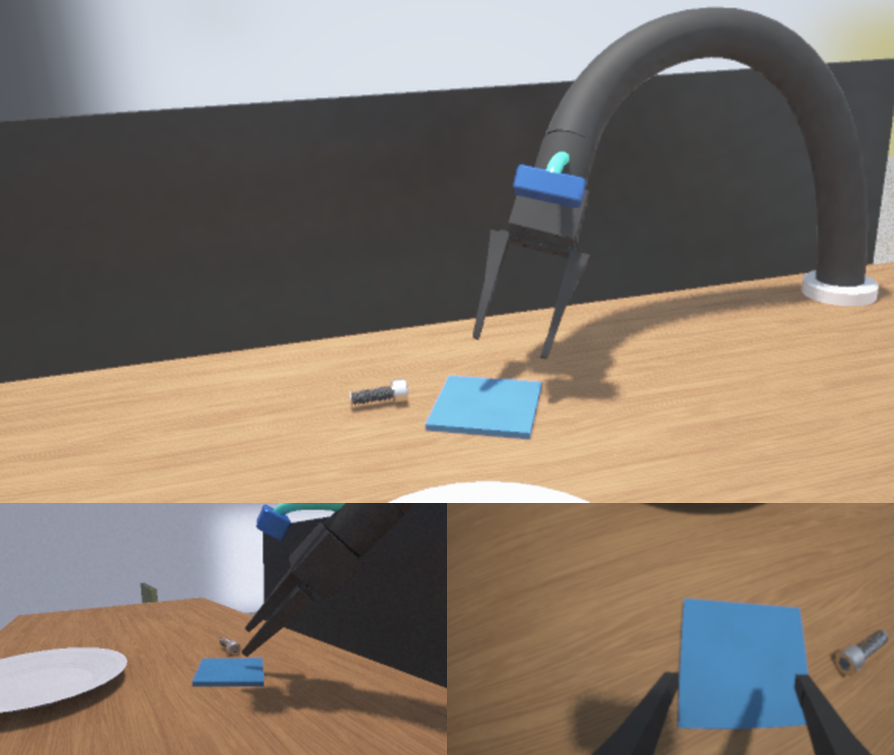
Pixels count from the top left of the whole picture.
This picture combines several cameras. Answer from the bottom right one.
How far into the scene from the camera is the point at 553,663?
0.207 metres

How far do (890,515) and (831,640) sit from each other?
0.273 metres

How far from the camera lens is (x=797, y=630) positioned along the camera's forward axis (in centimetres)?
21.2

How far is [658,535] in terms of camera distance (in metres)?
0.256

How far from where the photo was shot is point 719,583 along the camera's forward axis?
23.7 cm

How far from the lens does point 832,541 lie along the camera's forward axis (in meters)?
0.263

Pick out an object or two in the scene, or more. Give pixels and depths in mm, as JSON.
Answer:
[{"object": "tile", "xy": [739, 666], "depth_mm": 201}, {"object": "bolt", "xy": [859, 653], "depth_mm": 185}]

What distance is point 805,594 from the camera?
0.768 ft

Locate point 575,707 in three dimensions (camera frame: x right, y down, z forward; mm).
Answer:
(-73, 59, 195)

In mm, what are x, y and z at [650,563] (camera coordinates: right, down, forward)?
(-19, -59, 244)

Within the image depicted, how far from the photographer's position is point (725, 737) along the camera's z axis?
188 mm

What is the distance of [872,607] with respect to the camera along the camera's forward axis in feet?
0.754
